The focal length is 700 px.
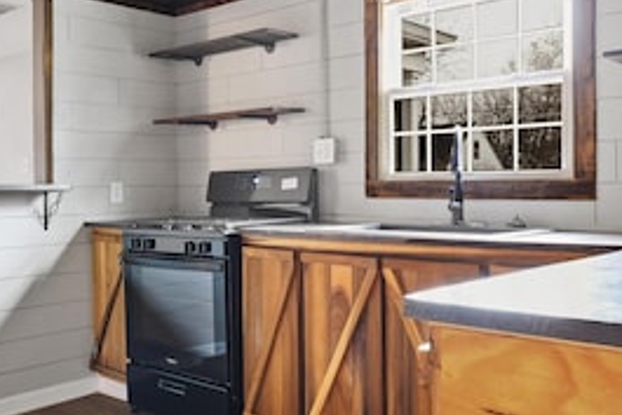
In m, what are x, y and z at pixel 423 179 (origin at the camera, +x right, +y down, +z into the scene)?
(0.54, -0.13, 3.35)

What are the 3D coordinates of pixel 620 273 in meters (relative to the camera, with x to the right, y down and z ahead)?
(0.61, 0.13, 1.38)

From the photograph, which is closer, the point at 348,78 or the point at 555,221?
the point at 555,221

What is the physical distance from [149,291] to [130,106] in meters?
1.29

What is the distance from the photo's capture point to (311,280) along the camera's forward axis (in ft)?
9.36

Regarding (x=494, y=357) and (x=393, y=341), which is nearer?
(x=494, y=357)

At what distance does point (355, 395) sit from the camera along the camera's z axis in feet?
8.86

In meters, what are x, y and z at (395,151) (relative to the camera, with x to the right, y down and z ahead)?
(0.42, -0.28, 3.48)

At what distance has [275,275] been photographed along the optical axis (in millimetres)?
2985

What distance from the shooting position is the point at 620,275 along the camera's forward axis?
134cm

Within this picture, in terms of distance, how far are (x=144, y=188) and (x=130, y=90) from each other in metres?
0.60

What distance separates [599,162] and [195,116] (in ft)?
7.66

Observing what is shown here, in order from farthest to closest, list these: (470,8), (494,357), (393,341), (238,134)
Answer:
(238,134), (470,8), (393,341), (494,357)

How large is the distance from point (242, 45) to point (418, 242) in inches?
77.2

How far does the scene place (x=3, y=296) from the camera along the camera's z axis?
11.9ft

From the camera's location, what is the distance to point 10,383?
11.9ft

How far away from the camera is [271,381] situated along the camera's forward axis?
9.88ft

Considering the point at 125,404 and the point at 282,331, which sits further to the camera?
the point at 125,404

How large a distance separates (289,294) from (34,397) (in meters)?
1.71

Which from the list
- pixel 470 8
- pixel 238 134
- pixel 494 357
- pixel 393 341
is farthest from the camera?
pixel 238 134

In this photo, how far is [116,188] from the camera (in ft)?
13.5

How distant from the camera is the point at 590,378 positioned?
2.98 ft

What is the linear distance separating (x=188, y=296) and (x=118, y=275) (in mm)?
722
